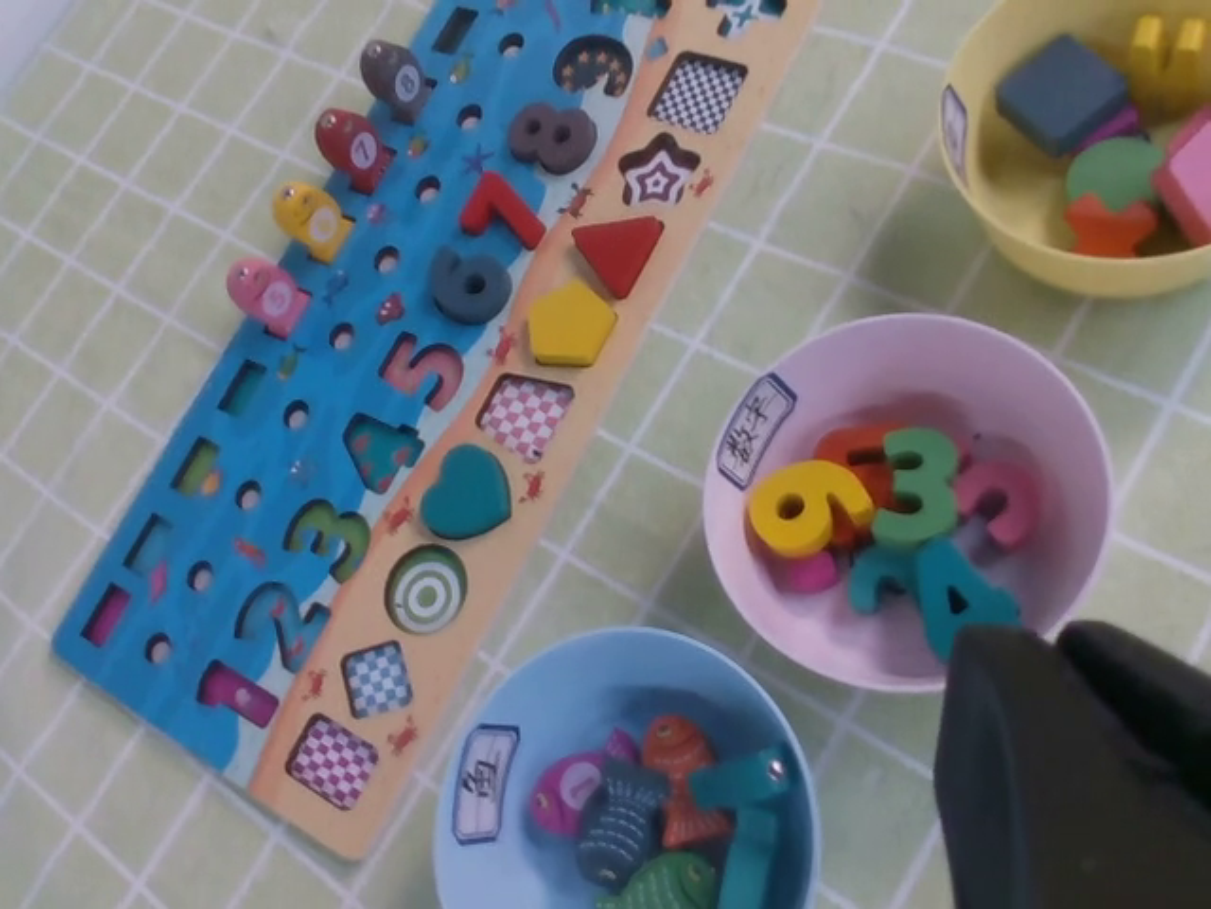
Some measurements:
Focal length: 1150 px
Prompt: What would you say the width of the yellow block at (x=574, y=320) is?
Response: ~0.036 m

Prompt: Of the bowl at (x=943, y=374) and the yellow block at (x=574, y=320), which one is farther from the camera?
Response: The yellow block

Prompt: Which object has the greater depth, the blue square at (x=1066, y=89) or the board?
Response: The board

